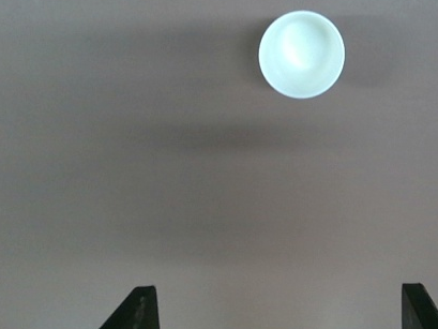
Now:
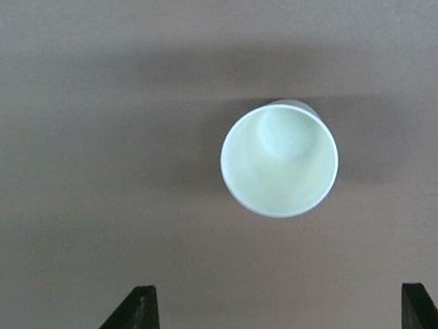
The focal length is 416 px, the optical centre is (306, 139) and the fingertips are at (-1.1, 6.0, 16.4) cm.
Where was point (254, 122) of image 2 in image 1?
[283, 28]
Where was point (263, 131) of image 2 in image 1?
[288, 40]
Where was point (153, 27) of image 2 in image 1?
out of view
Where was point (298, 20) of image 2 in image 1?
out of view
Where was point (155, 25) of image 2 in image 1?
out of view
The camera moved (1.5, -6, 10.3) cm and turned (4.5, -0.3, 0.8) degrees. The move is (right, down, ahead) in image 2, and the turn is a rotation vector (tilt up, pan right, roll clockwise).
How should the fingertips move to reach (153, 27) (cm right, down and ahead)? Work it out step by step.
Match in image 1: out of view, so can't triangulate
Depth ≈ 32.7 cm
Right of the camera = (x − centre x) × depth / focal length = (153 − 306) × 32.7 / 416 = -12.0 cm
Down from the camera = (y − centre y) × depth / focal length = (27 − 139) × 32.7 / 416 = -8.8 cm
From the fingertips = (right, down, depth) − fingertips = (-12.0, -8.8, 32.7) − (-1.1, 6.0, 16.4) = (-10.9, -14.8, 16.3) cm
Is that point where the fingertips would close? no
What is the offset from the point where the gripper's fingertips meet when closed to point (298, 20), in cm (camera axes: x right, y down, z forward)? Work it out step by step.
Match in image 1: out of view, so can't triangulate
Depth ≈ 32.2 cm
Right of the camera = (x − centre x) × depth / focal length = (298 − 306) × 32.2 / 416 = -0.6 cm
Down from the camera = (y − centre y) × depth / focal length = (20 − 139) × 32.2 / 416 = -9.2 cm
From the fingertips = (right, down, depth) − fingertips = (-0.6, -9.2, 32.2) − (-1.1, 6.0, 16.4) = (0.5, -15.2, 15.8) cm
Is that point where the fingertips would close? no
